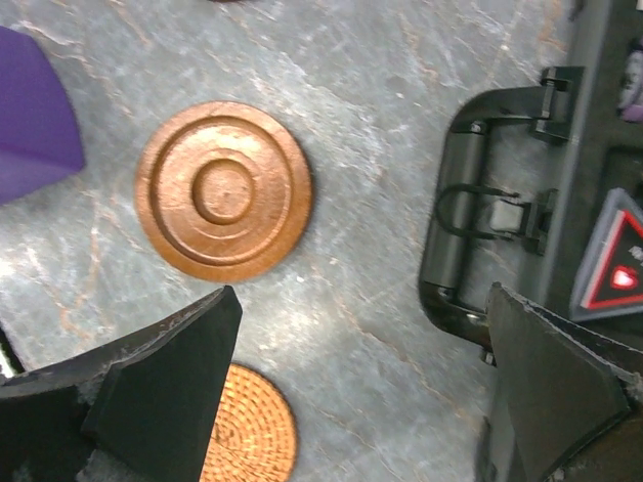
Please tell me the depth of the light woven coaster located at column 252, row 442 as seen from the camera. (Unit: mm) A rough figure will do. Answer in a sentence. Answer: From where the picture was taken, the light woven coaster located at column 252, row 442 is about 280 mm away.
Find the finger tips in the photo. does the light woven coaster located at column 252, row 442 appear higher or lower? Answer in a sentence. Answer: In the photo, the light woven coaster located at column 252, row 442 appears lower than the finger tips.
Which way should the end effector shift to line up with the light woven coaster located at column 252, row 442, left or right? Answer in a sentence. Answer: To line up with the light woven coaster located at column 252, row 442, the gripper must shift left.
